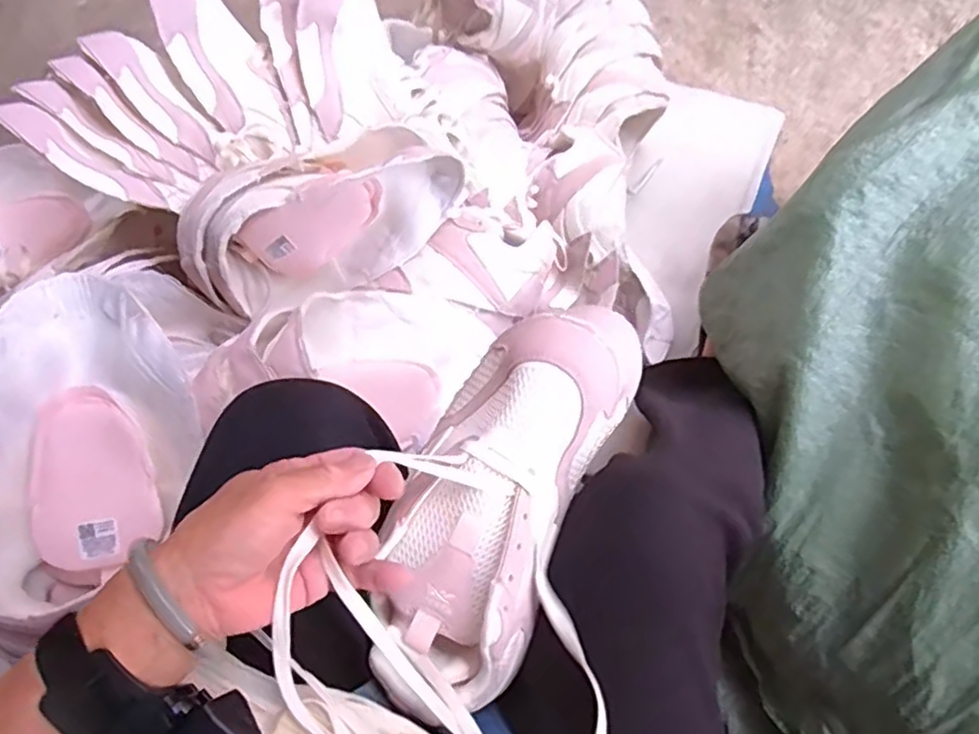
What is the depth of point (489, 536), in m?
0.37
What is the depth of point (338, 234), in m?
0.53
